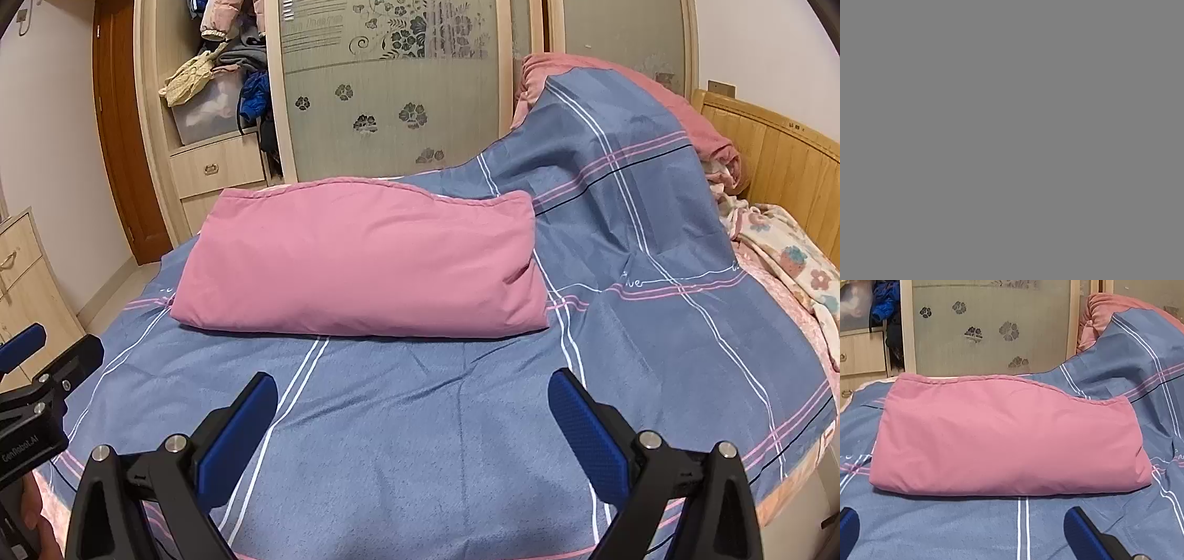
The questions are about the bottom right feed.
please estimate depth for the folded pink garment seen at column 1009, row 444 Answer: 0.396 m.
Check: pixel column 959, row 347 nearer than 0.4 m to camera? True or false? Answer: False.
